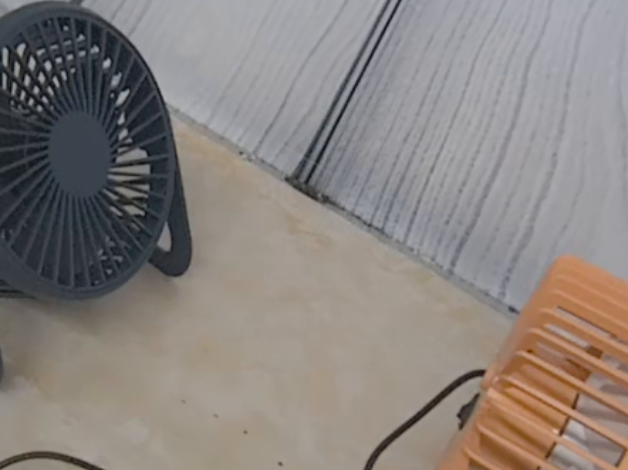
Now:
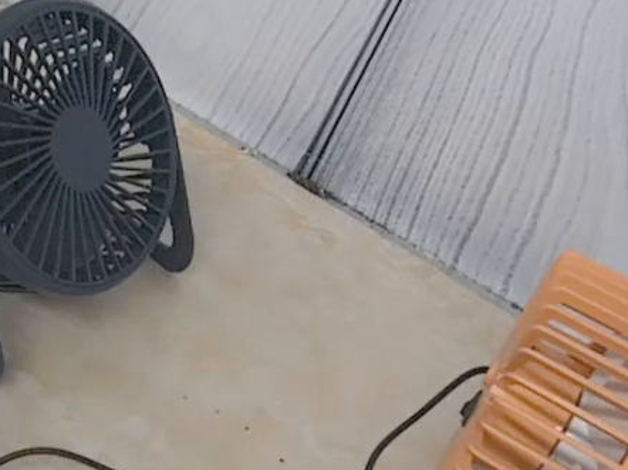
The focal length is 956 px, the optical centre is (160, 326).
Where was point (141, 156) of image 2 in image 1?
[139, 162]
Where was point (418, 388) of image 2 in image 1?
[415, 391]
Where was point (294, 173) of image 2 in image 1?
[292, 178]
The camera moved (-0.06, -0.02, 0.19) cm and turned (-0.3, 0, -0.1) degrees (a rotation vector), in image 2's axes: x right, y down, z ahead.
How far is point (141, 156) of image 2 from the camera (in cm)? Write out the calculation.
In image 1: (139, 162)
Lens distortion: small, but non-square pixels can throw off triangulation
Depth ≈ 47.4 cm
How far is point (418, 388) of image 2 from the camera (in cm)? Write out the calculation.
In image 1: (415, 391)
Lens distortion: small
With the camera's turn undone = (415, 391) rotated by (0.3, 0, 0.1) degrees = (415, 386)
Disparity in x = 415 - 418 = -3 px, too small to triangulate
Depth ≈ 49.8 cm
